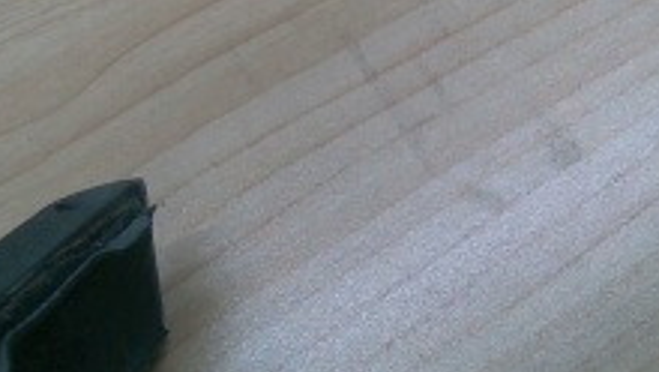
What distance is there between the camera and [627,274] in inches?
3.76

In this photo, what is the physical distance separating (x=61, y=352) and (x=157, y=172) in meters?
0.047

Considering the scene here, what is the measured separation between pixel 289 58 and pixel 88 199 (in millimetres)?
50

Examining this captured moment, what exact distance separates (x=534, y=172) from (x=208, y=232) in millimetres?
54

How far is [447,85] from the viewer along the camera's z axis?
11.3 cm

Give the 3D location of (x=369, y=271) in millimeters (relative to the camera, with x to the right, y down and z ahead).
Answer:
(7, 13, 101)

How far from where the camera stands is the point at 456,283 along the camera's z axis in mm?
99

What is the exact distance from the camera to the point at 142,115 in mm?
117

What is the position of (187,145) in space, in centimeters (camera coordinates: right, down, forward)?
(-2.4, -0.7, 11.4)

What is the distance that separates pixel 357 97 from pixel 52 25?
0.060 metres

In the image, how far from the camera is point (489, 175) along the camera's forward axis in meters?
0.105

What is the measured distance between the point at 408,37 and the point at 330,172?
0.099 feet

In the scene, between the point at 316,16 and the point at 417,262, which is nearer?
the point at 417,262

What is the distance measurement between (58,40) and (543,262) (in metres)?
0.096

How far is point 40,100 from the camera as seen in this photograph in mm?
121

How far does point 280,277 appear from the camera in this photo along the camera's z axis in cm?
10.2

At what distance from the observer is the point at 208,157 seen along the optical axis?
0.369 ft

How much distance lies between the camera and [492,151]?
10.7 cm

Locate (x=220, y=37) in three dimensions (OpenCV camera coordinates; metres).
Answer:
(-0.020, -0.028, 0.122)
